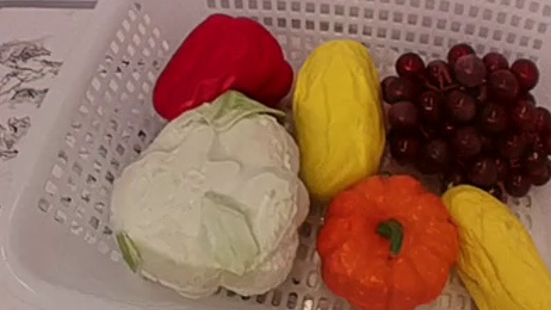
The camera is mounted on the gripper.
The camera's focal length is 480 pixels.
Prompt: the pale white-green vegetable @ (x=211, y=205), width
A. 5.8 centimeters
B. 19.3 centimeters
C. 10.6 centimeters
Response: C

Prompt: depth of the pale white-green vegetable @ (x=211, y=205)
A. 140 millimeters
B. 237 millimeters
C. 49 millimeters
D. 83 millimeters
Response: B

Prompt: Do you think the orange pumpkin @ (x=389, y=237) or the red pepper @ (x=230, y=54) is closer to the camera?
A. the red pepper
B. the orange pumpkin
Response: B

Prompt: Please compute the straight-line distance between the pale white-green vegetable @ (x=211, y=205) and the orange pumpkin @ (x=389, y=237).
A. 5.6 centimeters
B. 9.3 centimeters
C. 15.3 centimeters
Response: B

